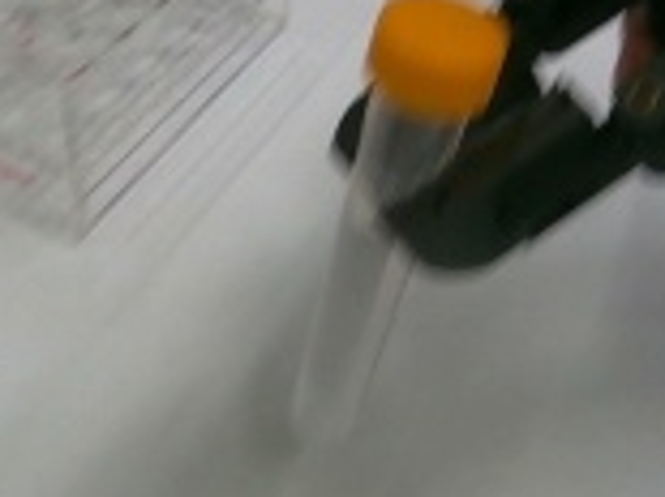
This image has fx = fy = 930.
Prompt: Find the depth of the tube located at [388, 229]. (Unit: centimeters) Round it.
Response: 17 cm.

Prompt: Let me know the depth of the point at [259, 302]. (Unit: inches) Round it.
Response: 12 in.

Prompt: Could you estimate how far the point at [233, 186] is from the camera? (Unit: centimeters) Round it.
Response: 35 cm.

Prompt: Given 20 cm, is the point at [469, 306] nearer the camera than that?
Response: Nope.

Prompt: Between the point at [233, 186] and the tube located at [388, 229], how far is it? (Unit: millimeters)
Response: 185 mm.

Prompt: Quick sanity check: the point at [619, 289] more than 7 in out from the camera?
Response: Yep.

